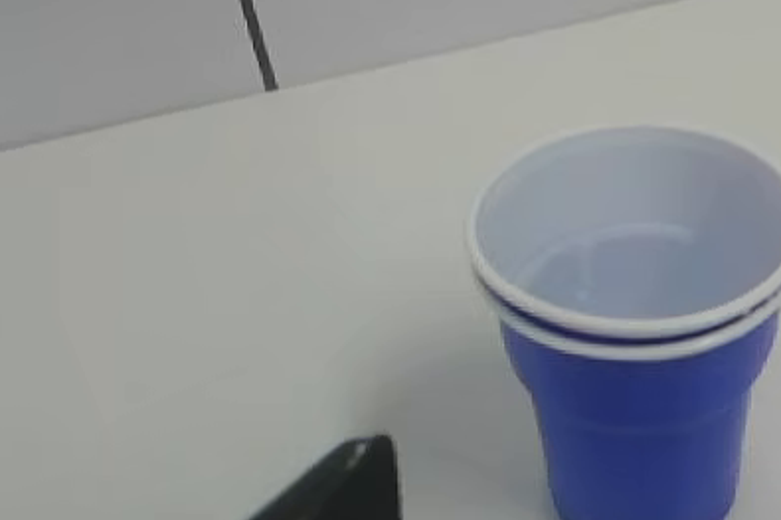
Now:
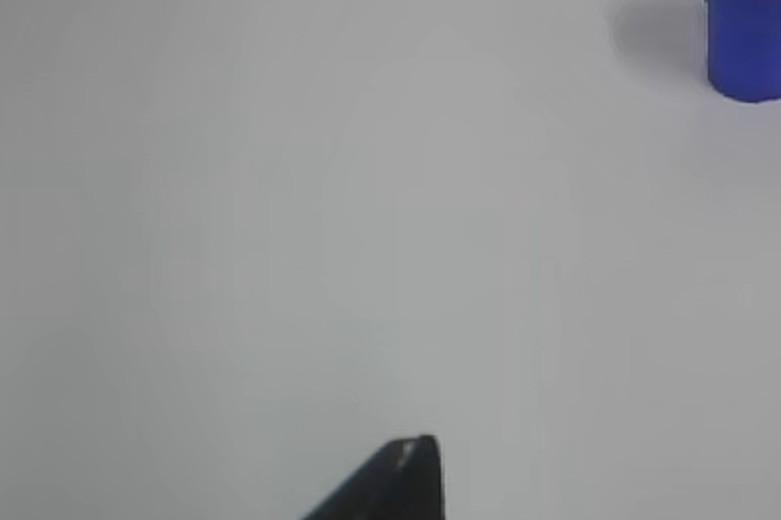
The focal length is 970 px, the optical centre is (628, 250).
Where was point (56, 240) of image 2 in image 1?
out of view
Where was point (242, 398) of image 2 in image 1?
out of view
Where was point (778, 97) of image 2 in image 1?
out of view
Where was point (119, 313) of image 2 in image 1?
out of view
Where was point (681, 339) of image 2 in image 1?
out of view
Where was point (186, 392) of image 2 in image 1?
out of view
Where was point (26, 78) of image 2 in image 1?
out of view
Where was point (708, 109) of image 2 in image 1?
out of view
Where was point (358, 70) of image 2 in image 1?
out of view
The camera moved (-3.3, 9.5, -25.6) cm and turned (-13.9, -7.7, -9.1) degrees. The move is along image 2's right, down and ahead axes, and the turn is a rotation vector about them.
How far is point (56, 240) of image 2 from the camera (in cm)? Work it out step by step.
In image 1: out of view, so can't triangulate
Depth ≈ 44.6 cm
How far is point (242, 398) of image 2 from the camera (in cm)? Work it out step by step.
In image 1: out of view, so can't triangulate
Depth ≈ 39.5 cm
